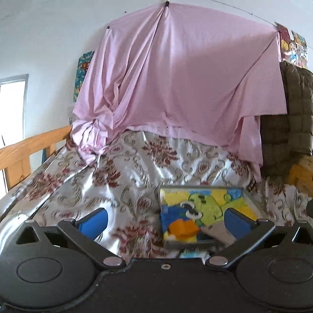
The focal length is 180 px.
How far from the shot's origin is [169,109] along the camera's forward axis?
1.047 metres

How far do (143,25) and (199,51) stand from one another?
42.7 centimetres

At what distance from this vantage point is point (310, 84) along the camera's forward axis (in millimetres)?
629

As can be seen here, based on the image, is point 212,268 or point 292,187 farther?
point 292,187

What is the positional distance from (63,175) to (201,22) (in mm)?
1279

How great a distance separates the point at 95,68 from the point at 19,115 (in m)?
0.813

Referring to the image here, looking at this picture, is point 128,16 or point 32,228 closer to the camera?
point 32,228

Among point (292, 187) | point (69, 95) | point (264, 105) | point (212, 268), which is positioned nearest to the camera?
point (212, 268)

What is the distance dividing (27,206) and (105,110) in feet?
2.663

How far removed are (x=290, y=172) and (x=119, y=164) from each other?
2.675ft

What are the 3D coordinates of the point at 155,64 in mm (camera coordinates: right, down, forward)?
(-14, -577, 1033)

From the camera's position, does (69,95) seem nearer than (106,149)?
No

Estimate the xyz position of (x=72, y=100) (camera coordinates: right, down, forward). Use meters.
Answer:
(-0.611, -0.406, 1.165)

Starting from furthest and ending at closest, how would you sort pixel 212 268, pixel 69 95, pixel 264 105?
pixel 69 95, pixel 264 105, pixel 212 268

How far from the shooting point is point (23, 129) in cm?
121.3

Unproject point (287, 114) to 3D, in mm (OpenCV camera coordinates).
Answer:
(658, -223, 722)

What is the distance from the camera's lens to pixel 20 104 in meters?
1.166

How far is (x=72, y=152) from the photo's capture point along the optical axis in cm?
67.5

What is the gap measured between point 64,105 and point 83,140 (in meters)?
0.622

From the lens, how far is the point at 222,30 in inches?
39.57

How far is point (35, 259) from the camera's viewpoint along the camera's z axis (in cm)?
5.0

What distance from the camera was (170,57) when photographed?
3.329ft

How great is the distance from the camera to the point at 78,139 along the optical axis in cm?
75.1
